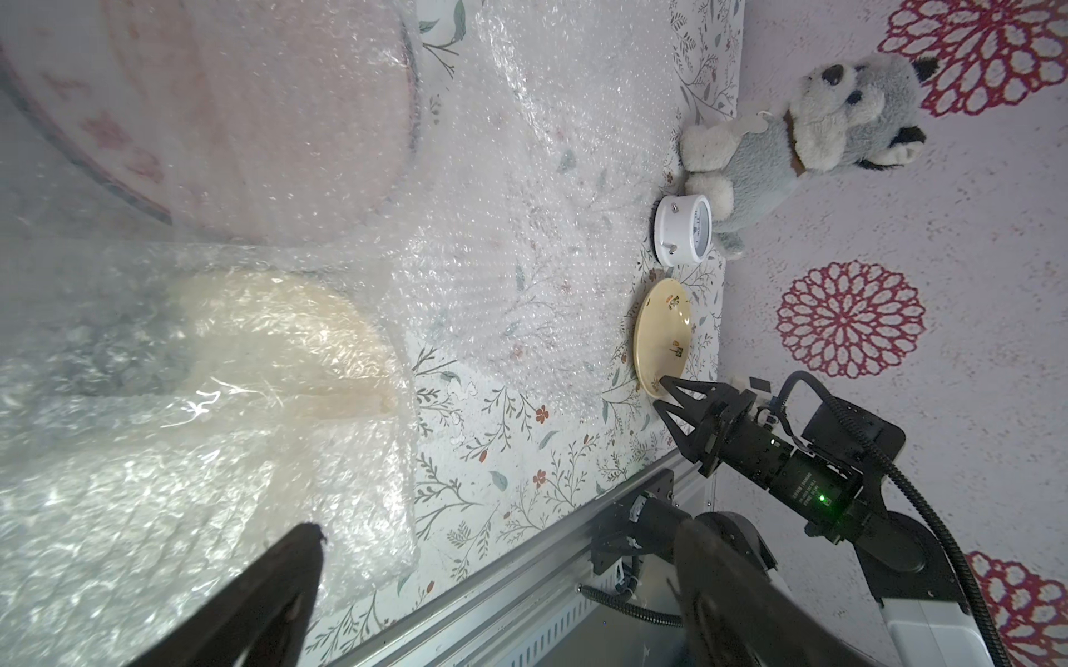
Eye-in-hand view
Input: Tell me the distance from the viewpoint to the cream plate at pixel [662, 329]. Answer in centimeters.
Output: 49.6 centimeters.
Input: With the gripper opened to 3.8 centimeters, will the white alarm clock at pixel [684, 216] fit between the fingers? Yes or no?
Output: No.
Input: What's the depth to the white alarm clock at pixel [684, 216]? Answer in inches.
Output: 18.1 inches.
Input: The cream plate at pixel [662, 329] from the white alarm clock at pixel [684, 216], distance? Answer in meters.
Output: 0.137 meters.
